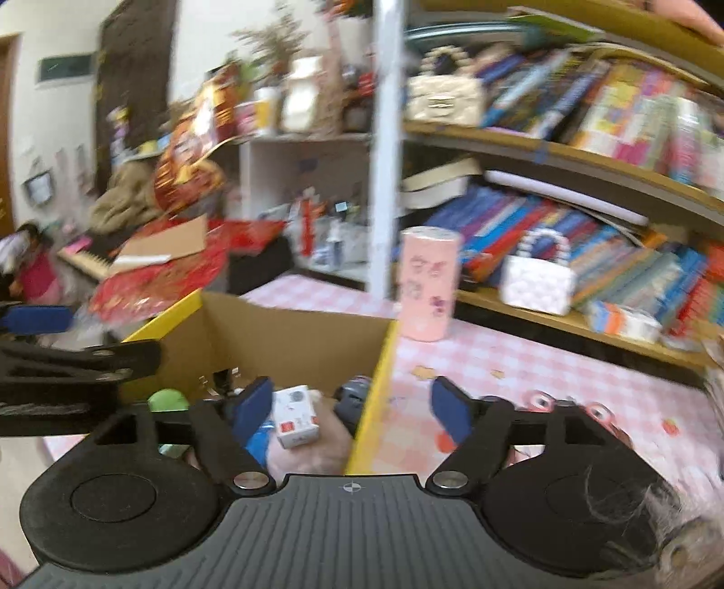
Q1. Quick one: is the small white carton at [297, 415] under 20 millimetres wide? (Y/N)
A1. N

